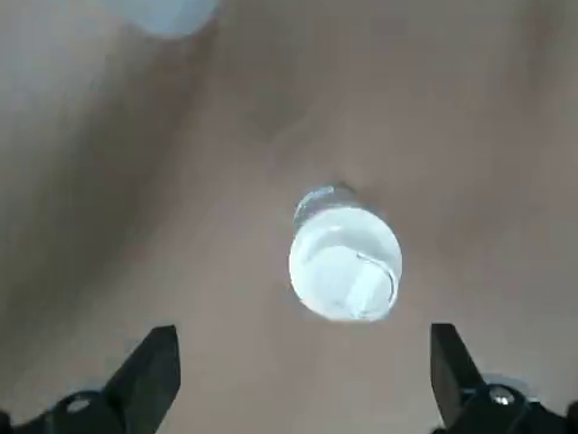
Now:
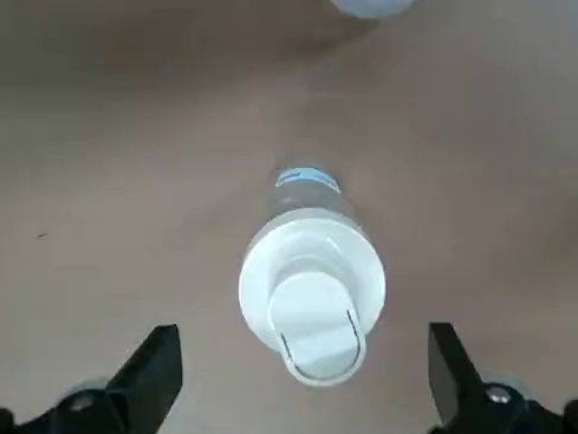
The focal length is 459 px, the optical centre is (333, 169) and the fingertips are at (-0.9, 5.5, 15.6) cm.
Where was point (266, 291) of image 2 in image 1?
[305, 275]
